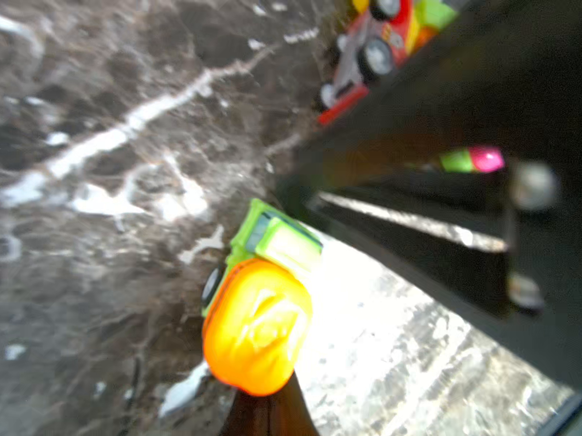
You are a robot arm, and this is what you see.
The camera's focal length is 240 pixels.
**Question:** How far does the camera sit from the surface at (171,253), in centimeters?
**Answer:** 8.5cm

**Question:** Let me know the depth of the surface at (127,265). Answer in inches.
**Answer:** 3.1in

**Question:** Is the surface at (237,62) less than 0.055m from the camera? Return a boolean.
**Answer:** False

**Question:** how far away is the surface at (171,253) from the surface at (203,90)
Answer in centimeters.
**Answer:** 5.7cm

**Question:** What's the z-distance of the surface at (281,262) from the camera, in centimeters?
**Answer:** 7.0cm

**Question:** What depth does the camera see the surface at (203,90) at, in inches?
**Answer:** 3.5in

